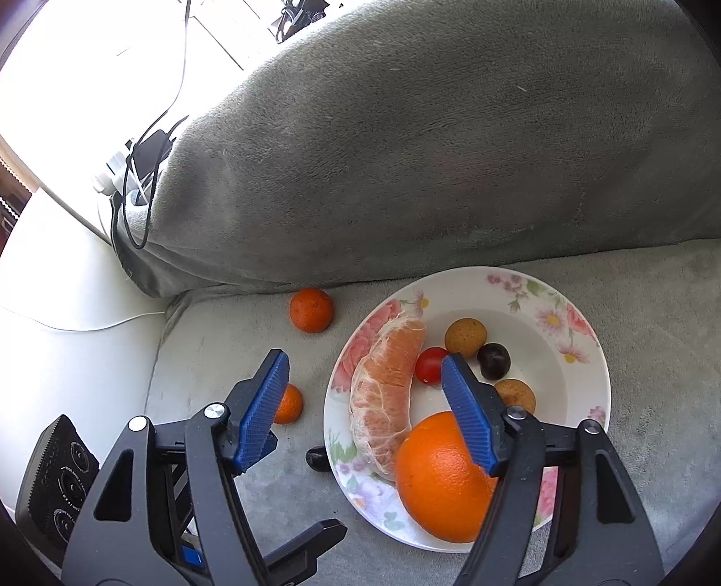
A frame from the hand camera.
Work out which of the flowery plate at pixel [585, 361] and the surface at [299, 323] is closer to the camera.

The nearer to the camera, of the flowery plate at pixel [585, 361] and the surface at [299, 323], is the flowery plate at pixel [585, 361].

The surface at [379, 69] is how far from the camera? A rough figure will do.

Measured from the camera, the surface at [379, 69] is 4 inches away.

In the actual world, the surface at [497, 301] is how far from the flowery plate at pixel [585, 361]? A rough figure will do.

Measured in 3D, the distance from the surface at [497, 301] to the flowery plate at pixel [585, 361] is 3 inches.

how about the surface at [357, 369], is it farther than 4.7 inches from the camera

Yes

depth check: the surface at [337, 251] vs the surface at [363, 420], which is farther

When the surface at [337, 251] and the surface at [363, 420] are compared by camera distance, the farther is the surface at [337, 251].

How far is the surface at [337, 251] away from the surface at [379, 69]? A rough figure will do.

As the crow flies, the surface at [337, 251] to the surface at [379, 69] is 6 inches.

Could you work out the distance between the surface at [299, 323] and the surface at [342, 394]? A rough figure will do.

Taking depth into account, the surface at [299, 323] and the surface at [342, 394] are 3 inches apart.

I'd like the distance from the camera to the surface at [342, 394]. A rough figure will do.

From where the picture was taken, the surface at [342, 394] is about 7 inches away.

